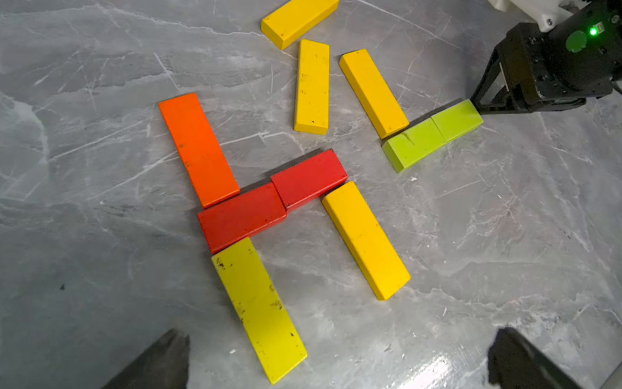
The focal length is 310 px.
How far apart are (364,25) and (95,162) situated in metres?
0.289

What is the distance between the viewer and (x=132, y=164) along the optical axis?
0.257 meters

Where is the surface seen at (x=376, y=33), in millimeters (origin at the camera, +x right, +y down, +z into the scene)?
(76, -177, 346)

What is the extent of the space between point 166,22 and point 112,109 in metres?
0.094

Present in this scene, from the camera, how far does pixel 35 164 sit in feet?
0.805

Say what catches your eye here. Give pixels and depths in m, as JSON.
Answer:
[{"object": "amber bar", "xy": [365, 239], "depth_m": 0.258}]

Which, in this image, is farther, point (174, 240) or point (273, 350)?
point (174, 240)

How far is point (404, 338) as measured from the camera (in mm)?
256

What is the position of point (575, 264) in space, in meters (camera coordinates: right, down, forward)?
(0.279, 0.069, 0.306)

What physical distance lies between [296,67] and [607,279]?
390 mm

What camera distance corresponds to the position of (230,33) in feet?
1.011

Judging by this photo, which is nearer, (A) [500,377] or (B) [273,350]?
(A) [500,377]

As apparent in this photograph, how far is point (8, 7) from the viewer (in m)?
0.275

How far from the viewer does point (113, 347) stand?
22.4 centimetres

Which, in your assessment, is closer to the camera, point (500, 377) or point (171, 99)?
point (500, 377)

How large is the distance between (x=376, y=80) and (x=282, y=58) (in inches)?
3.81

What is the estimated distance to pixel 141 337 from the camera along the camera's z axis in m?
0.228

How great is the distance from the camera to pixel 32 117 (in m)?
0.254
